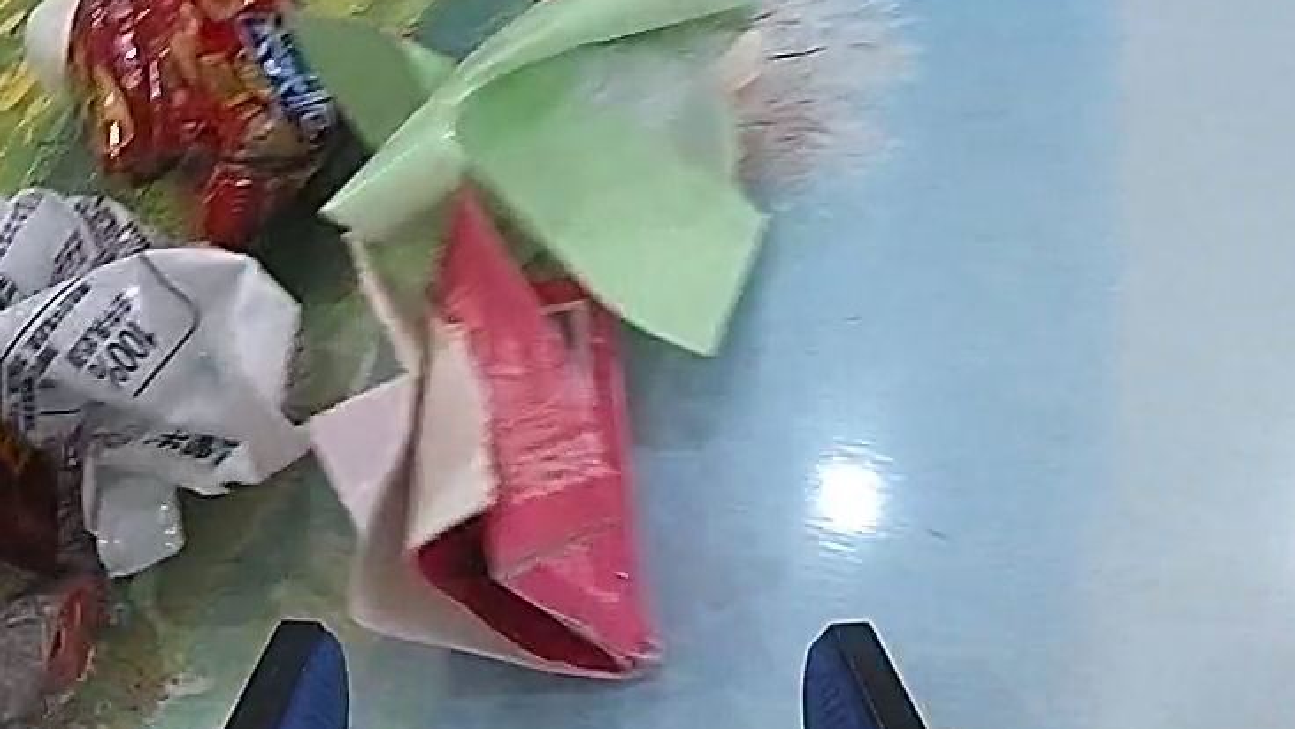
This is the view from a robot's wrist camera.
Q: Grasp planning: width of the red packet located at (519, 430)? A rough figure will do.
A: 30 mm
